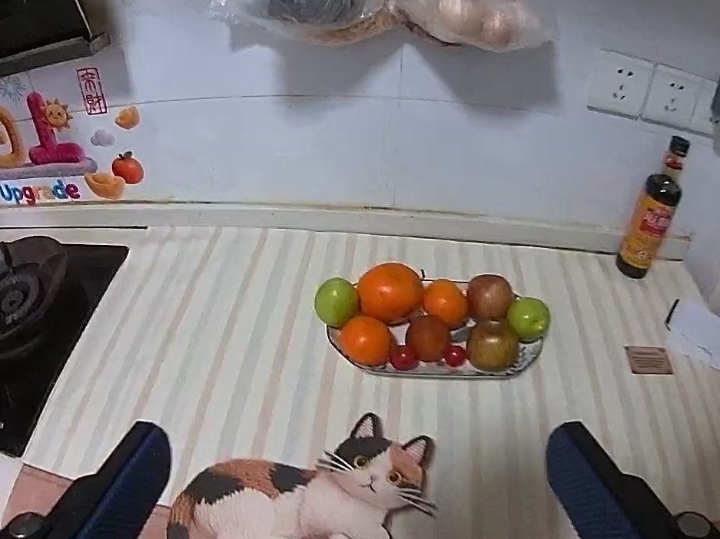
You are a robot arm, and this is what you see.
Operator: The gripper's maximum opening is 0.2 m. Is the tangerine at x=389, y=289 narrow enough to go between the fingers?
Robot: yes
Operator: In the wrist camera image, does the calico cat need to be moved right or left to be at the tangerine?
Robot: right
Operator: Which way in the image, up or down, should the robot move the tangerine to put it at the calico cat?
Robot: down
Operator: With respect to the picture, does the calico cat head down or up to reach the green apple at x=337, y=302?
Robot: up
